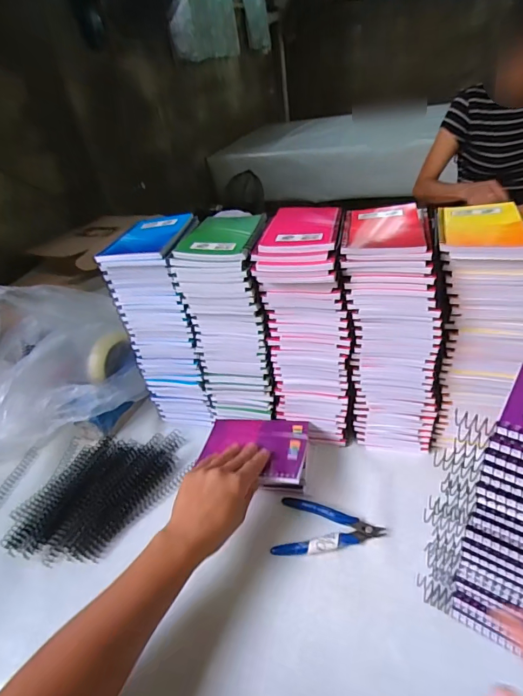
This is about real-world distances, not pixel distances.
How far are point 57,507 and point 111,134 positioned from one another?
1.475 m

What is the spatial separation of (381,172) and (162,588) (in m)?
2.325

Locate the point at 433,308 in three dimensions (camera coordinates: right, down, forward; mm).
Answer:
(173, -40, 416)

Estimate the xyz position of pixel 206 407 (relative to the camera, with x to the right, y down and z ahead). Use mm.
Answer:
(-80, 86, 595)

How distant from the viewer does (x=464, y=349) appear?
46.1 centimetres

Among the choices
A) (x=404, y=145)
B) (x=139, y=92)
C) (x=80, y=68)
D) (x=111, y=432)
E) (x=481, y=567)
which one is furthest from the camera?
(x=404, y=145)

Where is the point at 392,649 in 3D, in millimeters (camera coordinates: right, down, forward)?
(119, 274, 374)

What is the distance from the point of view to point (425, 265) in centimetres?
39.6

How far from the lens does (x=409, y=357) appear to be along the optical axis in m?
0.460

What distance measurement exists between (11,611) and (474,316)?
577 millimetres

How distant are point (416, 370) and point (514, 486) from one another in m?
0.199

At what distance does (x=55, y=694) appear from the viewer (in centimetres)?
29.3

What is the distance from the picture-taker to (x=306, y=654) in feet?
1.228

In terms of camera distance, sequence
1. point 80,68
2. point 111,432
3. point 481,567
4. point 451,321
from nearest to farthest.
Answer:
point 481,567, point 451,321, point 111,432, point 80,68

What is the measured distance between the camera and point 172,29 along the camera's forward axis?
185.2 centimetres

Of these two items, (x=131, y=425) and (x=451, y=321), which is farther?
(x=131, y=425)

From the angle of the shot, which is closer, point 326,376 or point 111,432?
point 326,376

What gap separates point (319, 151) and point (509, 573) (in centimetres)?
229.4

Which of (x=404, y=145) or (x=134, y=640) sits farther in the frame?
(x=404, y=145)

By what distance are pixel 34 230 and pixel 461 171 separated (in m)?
1.369

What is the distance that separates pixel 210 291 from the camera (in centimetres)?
46.3

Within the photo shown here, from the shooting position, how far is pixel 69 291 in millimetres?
715

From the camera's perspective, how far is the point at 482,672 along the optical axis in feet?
1.133
